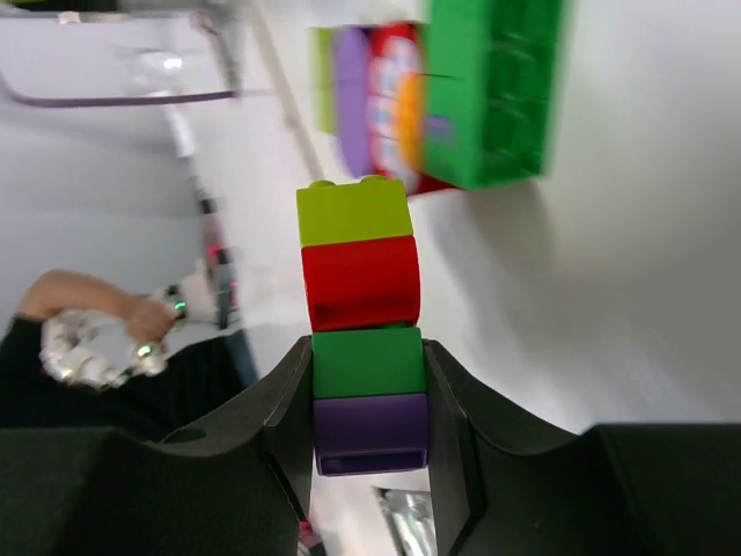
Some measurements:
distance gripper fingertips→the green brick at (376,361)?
It measures 2.3 centimetres.
